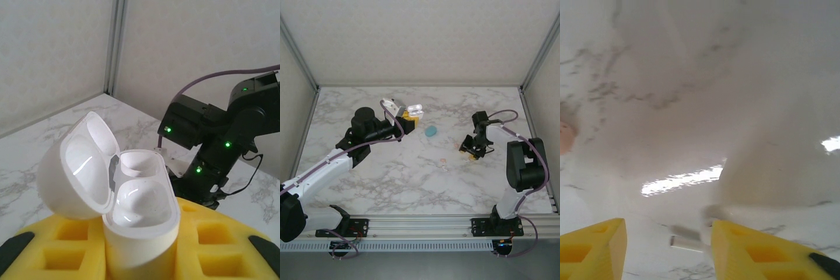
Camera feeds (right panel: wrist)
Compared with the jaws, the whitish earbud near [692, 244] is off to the right.
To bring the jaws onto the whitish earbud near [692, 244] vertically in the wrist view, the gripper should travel 0.9 in down.
